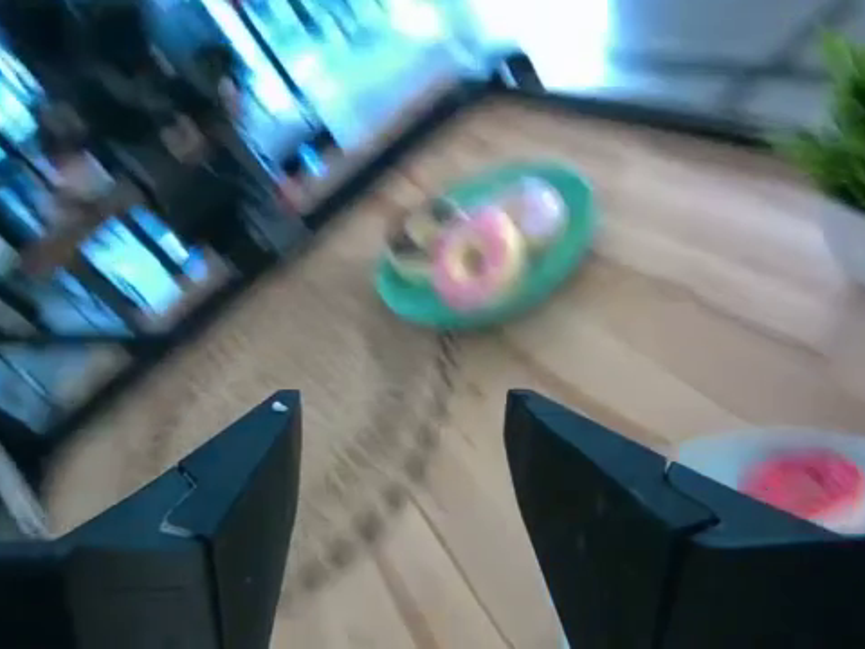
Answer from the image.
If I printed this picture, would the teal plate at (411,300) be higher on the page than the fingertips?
Yes.
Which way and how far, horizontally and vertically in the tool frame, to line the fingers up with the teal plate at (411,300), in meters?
The gripper should go 0.034 m to the right and 0.108 m down.
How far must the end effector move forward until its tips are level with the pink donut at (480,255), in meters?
I'd say 0.368 m.
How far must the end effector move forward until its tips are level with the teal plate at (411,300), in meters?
I'd say 0.397 m.
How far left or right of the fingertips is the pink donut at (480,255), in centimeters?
Just about 8.6 cm to the right.
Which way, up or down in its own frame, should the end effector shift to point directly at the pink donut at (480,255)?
For pointing at the pink donut at (480,255), the required vertical shift in the gripper frame is down.
